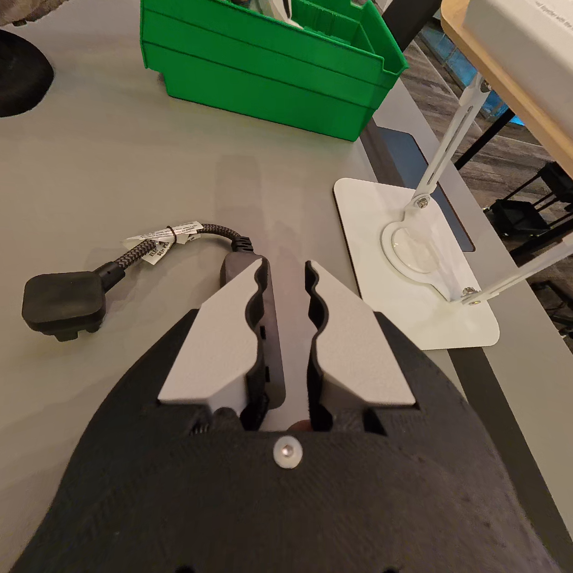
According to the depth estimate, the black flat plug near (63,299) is 0.14 m from the camera.
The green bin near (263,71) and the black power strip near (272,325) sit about 0.30 m from each other.
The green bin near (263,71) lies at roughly 0.28 m from the camera.
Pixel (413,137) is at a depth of 0.43 m.
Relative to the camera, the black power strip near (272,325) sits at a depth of 0.18 m.
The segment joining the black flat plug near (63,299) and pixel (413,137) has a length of 0.54 m.
